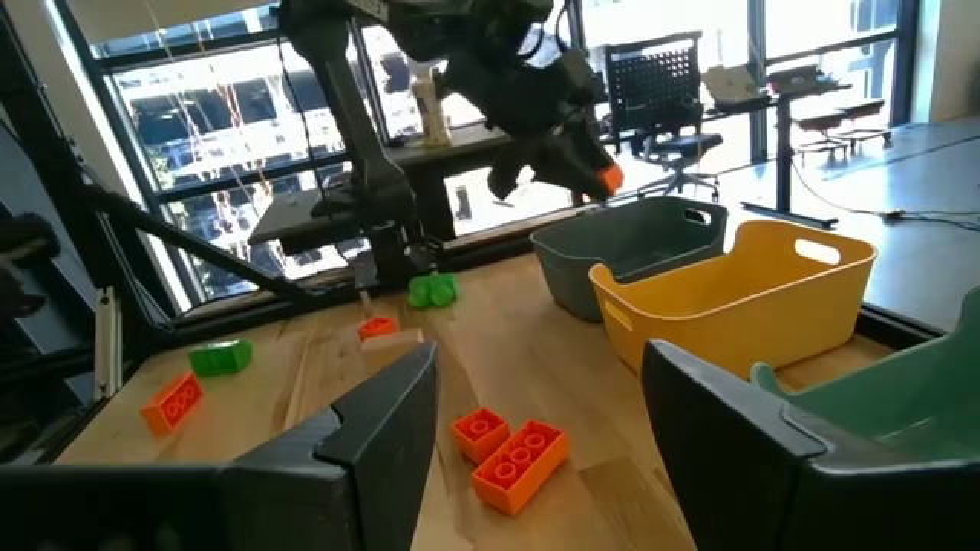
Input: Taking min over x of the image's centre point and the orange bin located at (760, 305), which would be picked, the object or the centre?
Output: The centre
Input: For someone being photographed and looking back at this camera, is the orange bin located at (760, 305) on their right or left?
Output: Left
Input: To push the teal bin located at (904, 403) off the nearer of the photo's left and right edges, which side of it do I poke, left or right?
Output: Left
